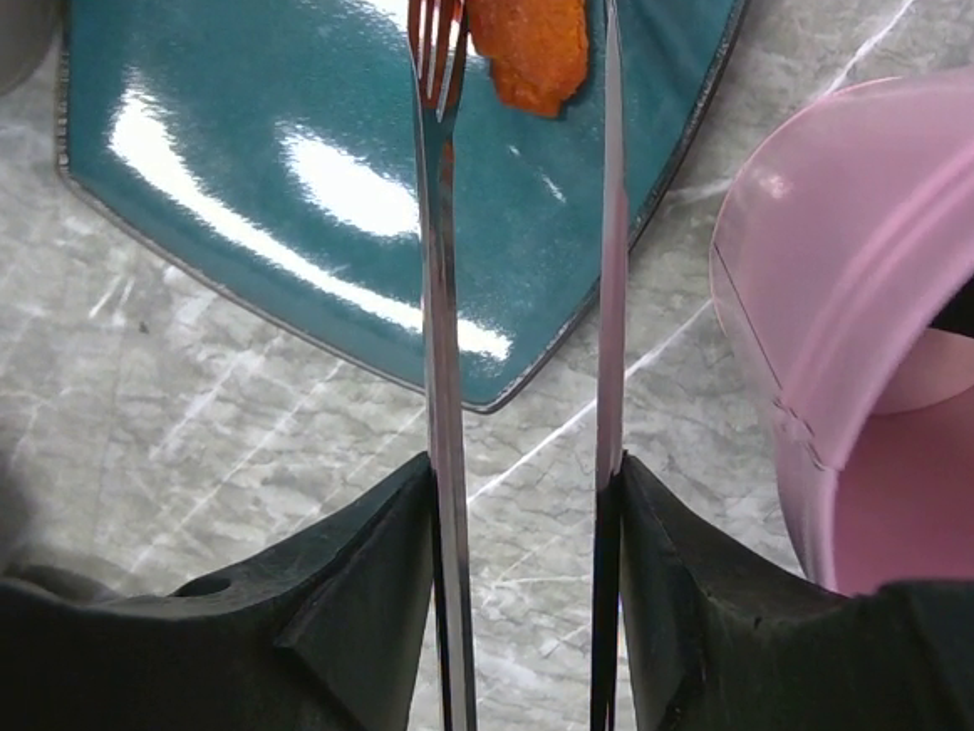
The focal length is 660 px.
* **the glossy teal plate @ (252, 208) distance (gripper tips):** 13.7 centimeters
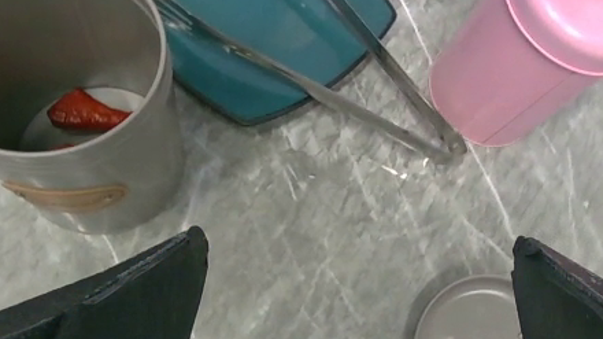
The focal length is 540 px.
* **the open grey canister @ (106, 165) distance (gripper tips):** 15.9 centimeters
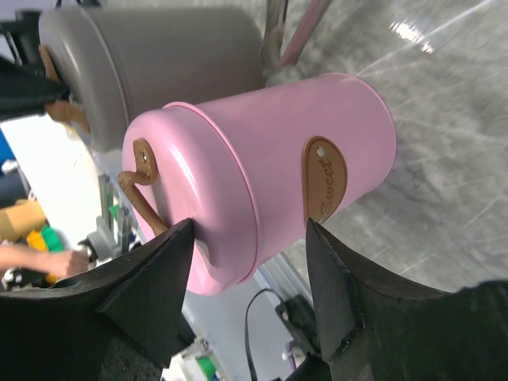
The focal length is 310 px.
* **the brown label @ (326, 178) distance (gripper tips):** 4.7 centimeters
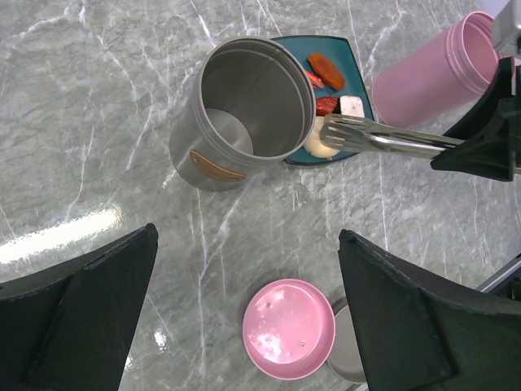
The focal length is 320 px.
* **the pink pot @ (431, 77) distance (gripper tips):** 40.0 centimeters
